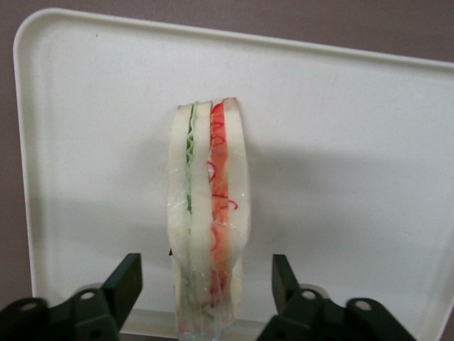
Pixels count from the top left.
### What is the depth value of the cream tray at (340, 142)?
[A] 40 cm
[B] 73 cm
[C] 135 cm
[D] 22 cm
[D]

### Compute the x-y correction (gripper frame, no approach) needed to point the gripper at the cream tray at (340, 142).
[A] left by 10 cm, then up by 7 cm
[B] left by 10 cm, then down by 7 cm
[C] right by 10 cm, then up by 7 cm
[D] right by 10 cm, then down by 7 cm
[C]

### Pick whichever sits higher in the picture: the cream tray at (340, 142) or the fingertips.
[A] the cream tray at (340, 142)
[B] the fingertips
[A]

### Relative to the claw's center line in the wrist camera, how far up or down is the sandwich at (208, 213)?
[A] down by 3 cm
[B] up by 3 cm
[B]

